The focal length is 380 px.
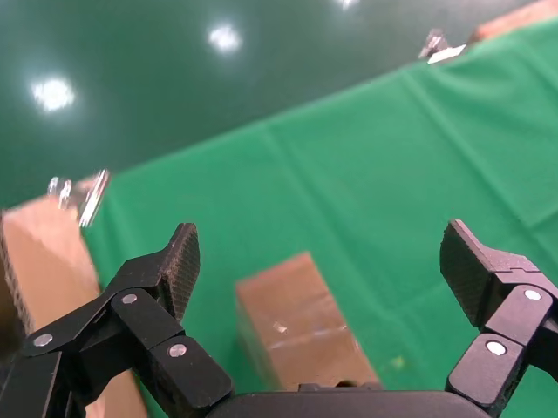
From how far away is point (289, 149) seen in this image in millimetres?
536

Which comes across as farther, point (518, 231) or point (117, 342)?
point (518, 231)

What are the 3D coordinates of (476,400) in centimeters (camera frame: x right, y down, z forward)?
(3.7, 3.6, 6.9)

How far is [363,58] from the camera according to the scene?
0.617 m

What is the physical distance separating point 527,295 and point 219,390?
0.085 meters

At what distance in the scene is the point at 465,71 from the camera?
631mm

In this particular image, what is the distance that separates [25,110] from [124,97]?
12.2cm

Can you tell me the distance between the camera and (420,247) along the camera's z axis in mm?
509

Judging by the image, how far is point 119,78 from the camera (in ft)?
1.781

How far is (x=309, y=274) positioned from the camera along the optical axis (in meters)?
0.232

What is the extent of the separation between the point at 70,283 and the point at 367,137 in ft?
1.384

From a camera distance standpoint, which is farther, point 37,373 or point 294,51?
point 294,51

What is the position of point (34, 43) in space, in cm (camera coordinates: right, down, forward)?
(-34.1, -23.2, 54.3)

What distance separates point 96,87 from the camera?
0.533m

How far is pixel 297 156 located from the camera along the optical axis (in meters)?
0.535

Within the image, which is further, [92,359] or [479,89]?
[479,89]

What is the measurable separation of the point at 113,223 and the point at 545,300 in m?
0.458

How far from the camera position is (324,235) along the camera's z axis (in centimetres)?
49.8

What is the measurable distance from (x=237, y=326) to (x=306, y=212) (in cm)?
17.1

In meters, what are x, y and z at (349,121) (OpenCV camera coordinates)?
(0.106, -0.131, 0.566)

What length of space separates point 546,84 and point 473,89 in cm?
14.6
